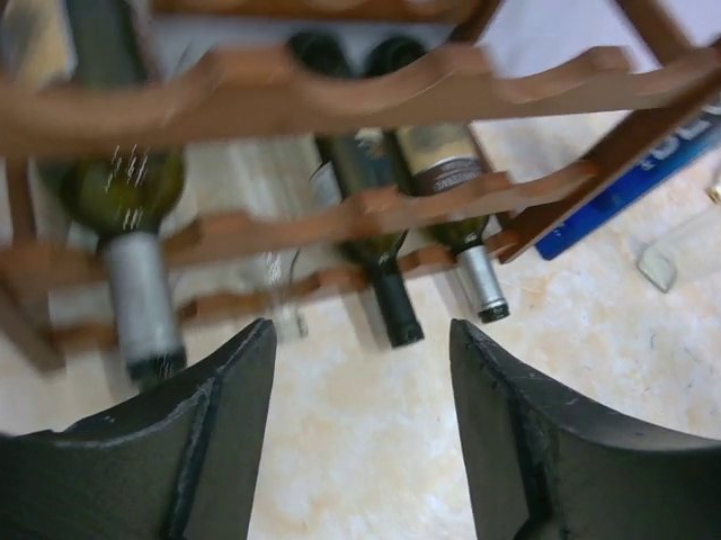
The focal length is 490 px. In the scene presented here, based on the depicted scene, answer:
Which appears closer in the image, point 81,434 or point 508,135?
point 81,434

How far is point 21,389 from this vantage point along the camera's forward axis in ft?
1.073

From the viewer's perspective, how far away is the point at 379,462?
38.1 centimetres

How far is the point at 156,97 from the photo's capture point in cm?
16.6

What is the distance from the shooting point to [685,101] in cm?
31.6

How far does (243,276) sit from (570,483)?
33.5 centimetres

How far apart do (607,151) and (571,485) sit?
1.212 ft

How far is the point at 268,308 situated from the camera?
1.245ft

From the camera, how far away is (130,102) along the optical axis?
165 millimetres

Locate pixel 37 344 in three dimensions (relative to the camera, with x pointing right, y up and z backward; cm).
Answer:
(-19.2, -4.4, -28.7)

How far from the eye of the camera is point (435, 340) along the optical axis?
0.444m

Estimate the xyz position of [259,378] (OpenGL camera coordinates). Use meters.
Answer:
(-0.026, -0.028, -0.127)

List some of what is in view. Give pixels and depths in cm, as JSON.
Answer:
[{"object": "green wine bottle", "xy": [127, 215], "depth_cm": 23.1}, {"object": "wine rack", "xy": [327, 95], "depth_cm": 19.1}]

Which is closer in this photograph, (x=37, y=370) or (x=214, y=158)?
(x=37, y=370)

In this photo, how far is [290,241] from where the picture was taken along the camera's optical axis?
29.4cm

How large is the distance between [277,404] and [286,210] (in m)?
0.172

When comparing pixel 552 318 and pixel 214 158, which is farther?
pixel 552 318

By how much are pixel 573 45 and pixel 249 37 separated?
1.398ft
